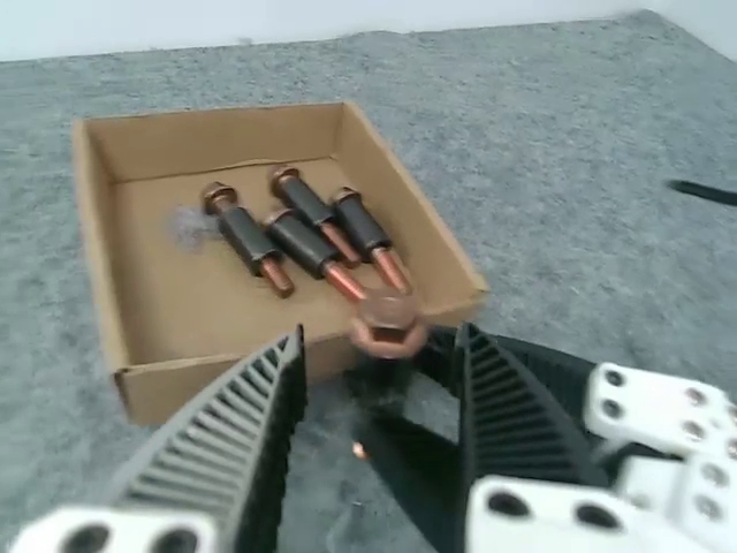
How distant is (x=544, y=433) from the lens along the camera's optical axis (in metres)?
0.089

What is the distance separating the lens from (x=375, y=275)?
27.9 cm

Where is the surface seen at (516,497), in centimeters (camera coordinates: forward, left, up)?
(7.5, -2.3, -3.2)

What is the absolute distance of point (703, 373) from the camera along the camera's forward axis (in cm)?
28.9

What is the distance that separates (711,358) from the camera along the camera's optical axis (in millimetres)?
298

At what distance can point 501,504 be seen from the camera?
77 millimetres

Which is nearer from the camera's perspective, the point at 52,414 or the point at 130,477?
the point at 130,477

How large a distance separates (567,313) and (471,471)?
0.775 feet

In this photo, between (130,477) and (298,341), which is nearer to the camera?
(130,477)

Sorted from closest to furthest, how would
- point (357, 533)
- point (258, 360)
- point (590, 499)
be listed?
point (590, 499)
point (258, 360)
point (357, 533)

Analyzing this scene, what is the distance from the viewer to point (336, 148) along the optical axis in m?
0.343

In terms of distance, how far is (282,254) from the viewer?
269mm

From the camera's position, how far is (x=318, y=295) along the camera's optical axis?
26.8 cm

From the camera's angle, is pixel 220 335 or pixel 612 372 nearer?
pixel 612 372

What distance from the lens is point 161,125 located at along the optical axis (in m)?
0.281

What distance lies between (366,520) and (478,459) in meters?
0.131

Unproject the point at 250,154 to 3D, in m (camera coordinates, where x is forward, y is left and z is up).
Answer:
(0.321, 0.067, 0.074)

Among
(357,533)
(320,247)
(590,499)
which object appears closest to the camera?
(590,499)

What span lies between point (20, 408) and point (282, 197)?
0.534ft

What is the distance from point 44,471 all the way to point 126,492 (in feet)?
0.494

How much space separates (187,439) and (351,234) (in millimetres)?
197

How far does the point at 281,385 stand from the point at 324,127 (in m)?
0.248

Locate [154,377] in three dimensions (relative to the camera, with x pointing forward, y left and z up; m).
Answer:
(0.186, 0.072, -0.036)
